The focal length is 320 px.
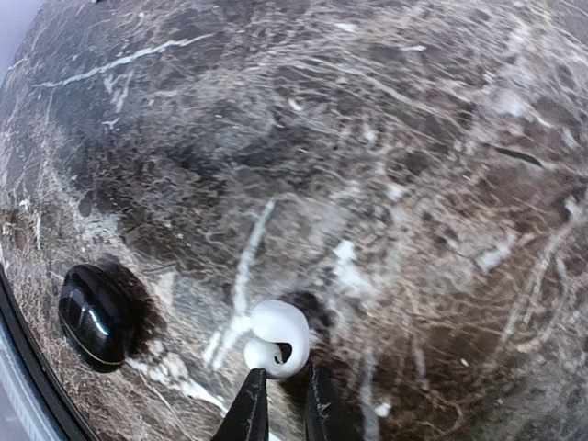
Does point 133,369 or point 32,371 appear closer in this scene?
point 133,369

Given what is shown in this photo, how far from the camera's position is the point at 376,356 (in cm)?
9.0

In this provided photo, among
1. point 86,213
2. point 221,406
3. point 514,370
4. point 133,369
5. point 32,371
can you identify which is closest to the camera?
point 514,370

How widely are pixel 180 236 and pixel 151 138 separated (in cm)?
5.6

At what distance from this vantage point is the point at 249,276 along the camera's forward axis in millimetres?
112

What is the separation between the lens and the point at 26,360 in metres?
0.190

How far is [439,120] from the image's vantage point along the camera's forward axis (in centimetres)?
9.1

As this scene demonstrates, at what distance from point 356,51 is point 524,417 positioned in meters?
0.142

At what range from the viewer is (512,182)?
79mm

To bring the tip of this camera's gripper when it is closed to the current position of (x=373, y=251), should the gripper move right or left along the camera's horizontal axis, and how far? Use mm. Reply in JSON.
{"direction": "right", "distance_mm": 27}

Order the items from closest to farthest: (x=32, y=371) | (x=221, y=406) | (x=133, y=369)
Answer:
(x=221, y=406), (x=133, y=369), (x=32, y=371)

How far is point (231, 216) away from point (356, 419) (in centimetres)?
8.6

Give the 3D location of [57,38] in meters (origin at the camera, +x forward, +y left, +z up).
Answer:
(0.252, 0.260, 0.209)

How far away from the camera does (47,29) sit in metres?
0.284

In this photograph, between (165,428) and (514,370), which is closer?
(514,370)

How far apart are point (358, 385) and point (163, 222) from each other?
10.3 cm

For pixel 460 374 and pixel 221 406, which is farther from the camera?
pixel 221 406

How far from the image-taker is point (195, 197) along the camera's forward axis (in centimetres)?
12.6

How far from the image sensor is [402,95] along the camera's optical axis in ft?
0.318

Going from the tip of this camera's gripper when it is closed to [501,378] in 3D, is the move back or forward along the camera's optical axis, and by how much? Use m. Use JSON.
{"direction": "back", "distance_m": 0.021}

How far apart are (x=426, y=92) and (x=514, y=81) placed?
33mm

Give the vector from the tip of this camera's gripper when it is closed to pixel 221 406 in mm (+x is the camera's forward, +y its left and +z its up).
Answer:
(16, 26, -22)

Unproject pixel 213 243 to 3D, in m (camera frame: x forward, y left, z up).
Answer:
(0.120, 0.028, -0.008)

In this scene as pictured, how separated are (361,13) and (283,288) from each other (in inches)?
4.41

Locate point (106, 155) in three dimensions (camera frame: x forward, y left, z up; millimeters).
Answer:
(159, 103, 38)

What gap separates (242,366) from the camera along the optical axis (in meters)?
0.108

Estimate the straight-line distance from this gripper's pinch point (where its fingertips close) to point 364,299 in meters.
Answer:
0.037
